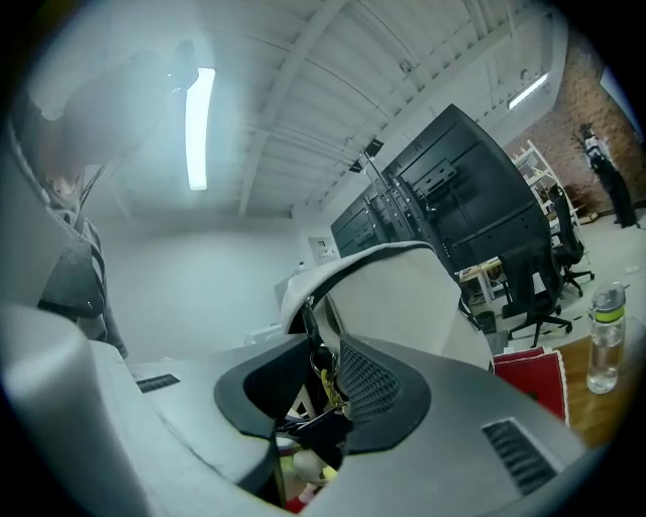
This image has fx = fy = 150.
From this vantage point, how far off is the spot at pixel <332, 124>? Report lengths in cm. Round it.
I'd estimate 170 centimeters.

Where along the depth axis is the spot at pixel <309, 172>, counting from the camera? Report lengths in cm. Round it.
It's roughly 243 centimeters from the lens.

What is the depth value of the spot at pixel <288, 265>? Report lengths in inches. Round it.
Around 103 inches.

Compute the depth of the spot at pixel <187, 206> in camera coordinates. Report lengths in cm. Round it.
Roughly 203 centimeters.

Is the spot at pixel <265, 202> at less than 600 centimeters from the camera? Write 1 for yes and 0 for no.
1

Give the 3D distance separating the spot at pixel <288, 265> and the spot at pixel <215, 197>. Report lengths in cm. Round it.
Close to 172 centimeters.

